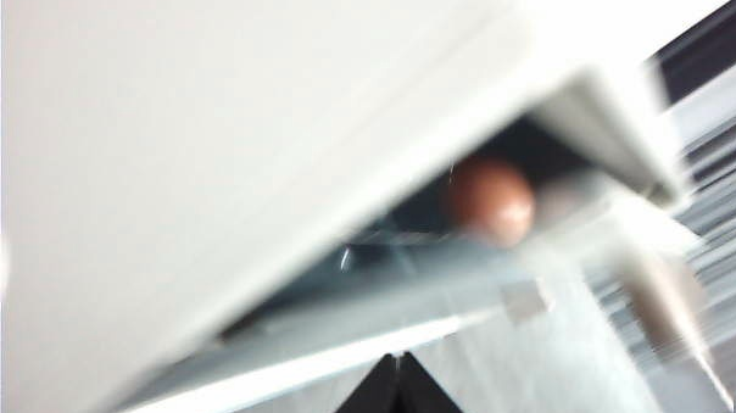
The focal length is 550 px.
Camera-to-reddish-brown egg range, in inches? The reddish-brown egg is at a depth of 11.8 inches.
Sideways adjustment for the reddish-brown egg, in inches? Laterally, the reddish-brown egg lies away from the gripper tips by 2.3 inches to the right.
